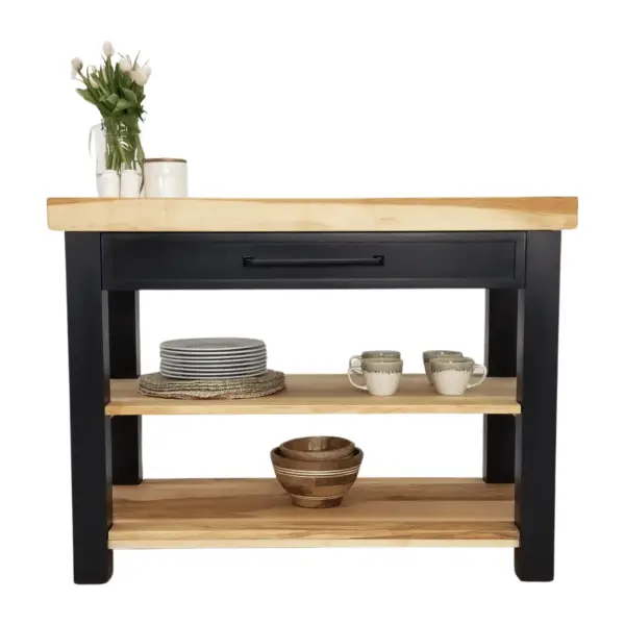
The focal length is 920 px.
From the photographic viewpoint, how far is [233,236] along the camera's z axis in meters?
2.80

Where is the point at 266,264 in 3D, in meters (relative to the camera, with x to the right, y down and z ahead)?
(-0.14, -0.15, 2.82)

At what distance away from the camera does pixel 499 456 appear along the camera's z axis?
3504 mm

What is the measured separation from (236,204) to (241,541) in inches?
41.7

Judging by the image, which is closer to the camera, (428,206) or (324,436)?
(428,206)

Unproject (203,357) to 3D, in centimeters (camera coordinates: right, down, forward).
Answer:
(-37, 15, 312)

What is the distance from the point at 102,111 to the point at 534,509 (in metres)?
1.89

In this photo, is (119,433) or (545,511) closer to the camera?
(545,511)

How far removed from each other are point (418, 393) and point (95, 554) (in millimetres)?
1170

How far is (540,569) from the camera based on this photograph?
2.90m

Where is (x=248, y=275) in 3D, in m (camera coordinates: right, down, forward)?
(-0.20, -0.11, 2.82)

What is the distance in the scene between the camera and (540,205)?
279cm

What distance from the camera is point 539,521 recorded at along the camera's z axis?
2.88m

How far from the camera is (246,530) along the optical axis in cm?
292

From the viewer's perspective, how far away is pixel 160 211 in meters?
2.78

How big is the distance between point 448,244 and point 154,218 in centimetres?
90

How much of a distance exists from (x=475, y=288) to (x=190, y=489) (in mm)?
1330

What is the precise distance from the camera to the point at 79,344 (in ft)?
9.25

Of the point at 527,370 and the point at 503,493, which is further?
the point at 503,493

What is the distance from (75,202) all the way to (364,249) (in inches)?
34.9

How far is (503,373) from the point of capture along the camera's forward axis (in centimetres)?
347
